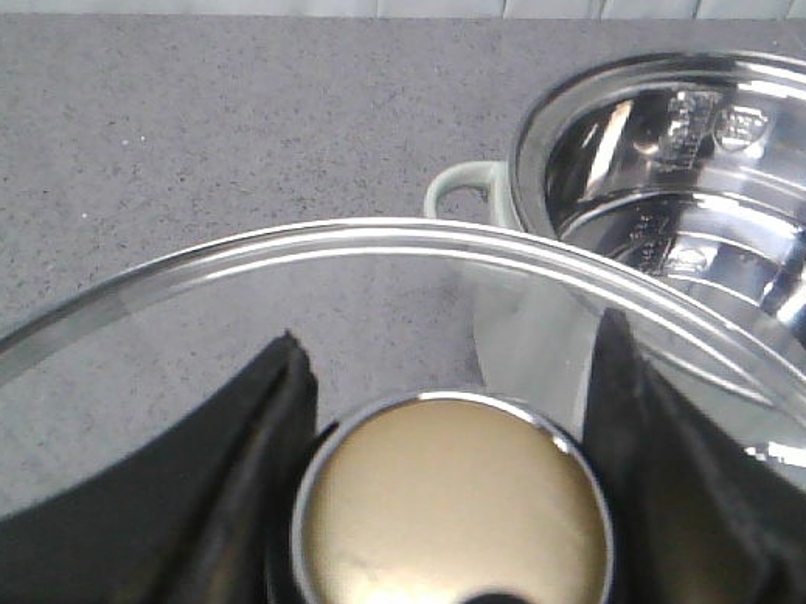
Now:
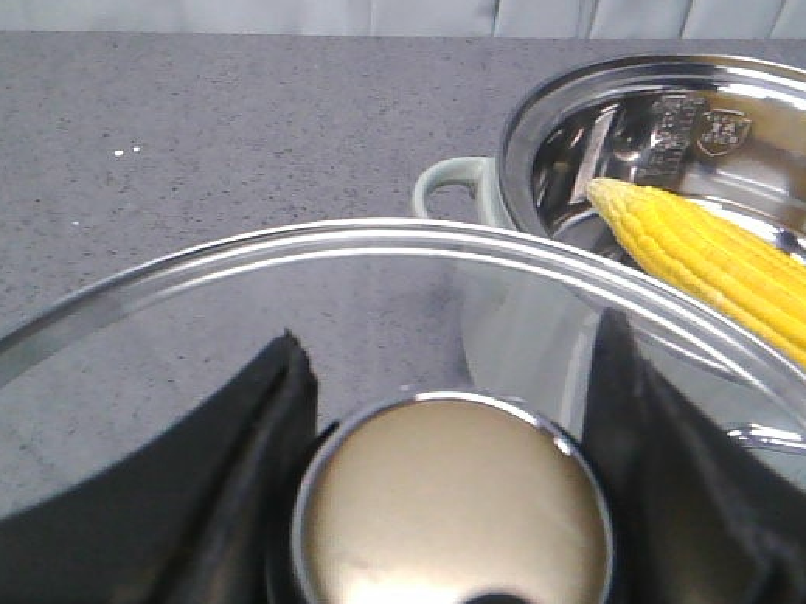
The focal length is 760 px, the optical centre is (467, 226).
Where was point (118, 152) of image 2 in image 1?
[125, 141]
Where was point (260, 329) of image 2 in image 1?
[271, 326]
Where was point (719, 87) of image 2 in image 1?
[738, 84]
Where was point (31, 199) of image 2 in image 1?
[39, 191]
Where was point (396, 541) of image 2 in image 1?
moved
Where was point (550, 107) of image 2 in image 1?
[563, 108]
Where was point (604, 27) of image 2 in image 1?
[617, 6]
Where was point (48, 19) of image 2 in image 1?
[52, 1]
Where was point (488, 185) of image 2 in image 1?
[499, 188]
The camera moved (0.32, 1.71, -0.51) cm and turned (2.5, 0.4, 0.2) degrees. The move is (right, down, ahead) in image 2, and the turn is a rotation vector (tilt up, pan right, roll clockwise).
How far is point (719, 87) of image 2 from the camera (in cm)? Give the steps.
Same point in image 1: (738, 84)
Lens distortion: small
With the camera's turn undone = (738, 84) rotated by (-2.5, -0.4, -0.2) degrees = (730, 117)
Disparity in y = 117 − 87 = 30 px
Pixels from centre = 117 − 226 = -109 px
Depth = (focal length × move down − pixels from centre × move ahead) ÷ disparity = (760 × 1.71 − (-109) × (-0.51)) ÷ 30 = (1299.6 − 55.59) ÷ 30 = 1244.01 ÷ 30 = 41.5 cm
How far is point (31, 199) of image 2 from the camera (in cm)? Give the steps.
Same point in image 1: (39, 191)
Lens distortion: small
With the camera's turn undone = (39, 191) rotated by (-2.5, -0.4, -0.2) degrees = (32, 226)
Disparity in y = 226 − 199 = 27 px
Pixels from centre = 226 − 226 = 0 px
Depth = (focal length × move down − pixels from centre × move ahead) ÷ disparity = (760 × 1.71 − 0 × (-0.51)) ÷ 27 = (1299.6 − 0) ÷ 27 = 1299.6 ÷ 27 = 48.1 cm
